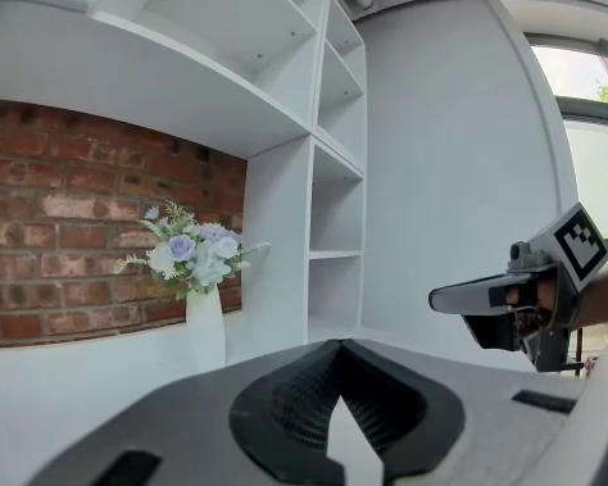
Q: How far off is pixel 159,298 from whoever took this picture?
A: Roughly 43.6 cm.
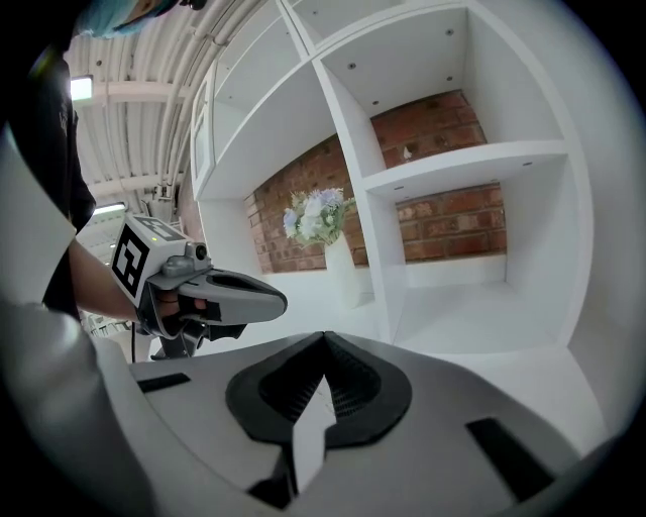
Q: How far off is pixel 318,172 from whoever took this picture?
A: Roughly 54.0 cm.
